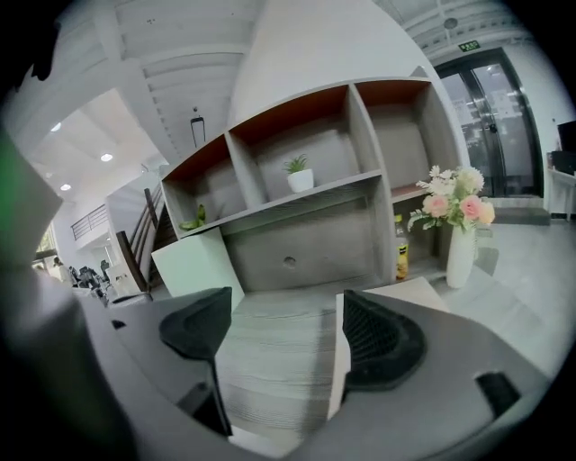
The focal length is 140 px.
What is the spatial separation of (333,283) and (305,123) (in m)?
0.55

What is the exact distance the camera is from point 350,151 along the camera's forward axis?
13.91 inches

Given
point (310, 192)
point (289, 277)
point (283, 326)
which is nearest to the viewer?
point (310, 192)

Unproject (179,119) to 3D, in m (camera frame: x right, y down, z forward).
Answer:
(-1.736, -1.723, 1.497)

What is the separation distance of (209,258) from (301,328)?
0.36 m

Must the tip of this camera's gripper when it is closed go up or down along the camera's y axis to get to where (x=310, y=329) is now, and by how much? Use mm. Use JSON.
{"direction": "down", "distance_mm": 226}

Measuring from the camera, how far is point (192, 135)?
80.63 inches

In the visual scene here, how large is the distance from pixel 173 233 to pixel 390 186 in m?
4.42

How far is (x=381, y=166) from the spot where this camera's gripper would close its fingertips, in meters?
0.30

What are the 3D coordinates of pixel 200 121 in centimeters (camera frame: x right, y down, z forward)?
(-122.6, -148.2, 143.6)

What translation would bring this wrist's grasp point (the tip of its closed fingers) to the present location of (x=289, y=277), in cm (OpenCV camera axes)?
(1.6, 14.8, 39.8)

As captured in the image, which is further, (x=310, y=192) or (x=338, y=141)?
(x=338, y=141)

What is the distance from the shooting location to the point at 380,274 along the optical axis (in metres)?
0.38

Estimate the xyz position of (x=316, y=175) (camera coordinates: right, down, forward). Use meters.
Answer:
(0.089, -0.155, 0.394)

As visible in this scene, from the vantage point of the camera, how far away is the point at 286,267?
1.627 feet

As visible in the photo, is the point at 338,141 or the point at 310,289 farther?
the point at 310,289

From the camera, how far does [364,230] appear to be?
1.317 feet

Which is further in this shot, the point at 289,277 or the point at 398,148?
the point at 289,277

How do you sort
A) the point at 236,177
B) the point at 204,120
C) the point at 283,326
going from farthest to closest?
the point at 204,120 → the point at 236,177 → the point at 283,326

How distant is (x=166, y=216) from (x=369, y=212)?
530.9cm

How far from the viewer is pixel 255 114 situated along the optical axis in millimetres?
256

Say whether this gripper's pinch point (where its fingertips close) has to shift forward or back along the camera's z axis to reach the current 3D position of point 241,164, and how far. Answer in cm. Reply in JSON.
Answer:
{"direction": "forward", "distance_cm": 20.6}

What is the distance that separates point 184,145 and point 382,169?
11.355 ft

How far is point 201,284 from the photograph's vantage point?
1.175 ft

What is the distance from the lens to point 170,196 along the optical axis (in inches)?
15.30

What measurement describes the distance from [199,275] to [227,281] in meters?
0.13

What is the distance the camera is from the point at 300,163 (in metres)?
0.30
